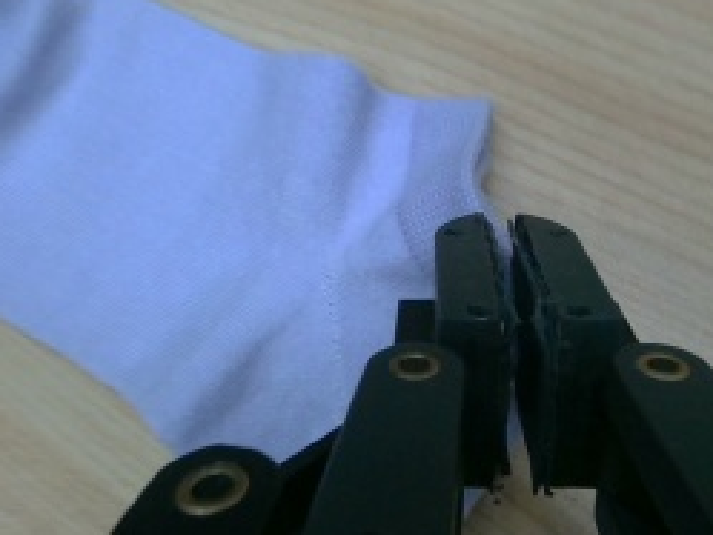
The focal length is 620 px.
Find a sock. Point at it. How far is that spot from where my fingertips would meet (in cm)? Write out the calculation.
Where the fingertips would meet: pixel (494, 261), depth ≈ 11.2 cm
Sock: pixel (167, 190), depth ≈ 12.5 cm
Forward = object depth − fingertip depth = 12.5 − 11.2 = 1.3 cm
Right of the fingertips ≈ -6.5 cm
Down from the fingertips ≈ -1.4 cm
Straight-line distance = √(forward² + right² + down²) = √(1.3² + (-6.5)² + (-1.4)²) = 6.8 cm
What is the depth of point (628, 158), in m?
0.137
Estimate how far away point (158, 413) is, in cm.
10.4
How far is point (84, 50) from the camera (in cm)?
15.4
